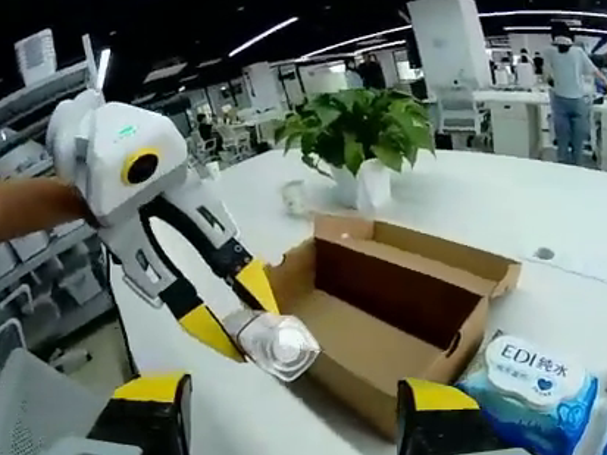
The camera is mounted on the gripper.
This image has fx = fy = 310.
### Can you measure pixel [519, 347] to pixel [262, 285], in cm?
Straight line: 25.5 cm.

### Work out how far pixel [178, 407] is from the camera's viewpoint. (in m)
About 0.080 m.

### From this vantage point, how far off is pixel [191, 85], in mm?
Pixel [191, 85] sits about 5844 mm away.

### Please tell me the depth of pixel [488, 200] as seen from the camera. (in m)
Maybe 0.659 m.

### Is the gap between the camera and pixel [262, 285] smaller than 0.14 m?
no

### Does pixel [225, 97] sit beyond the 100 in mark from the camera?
yes

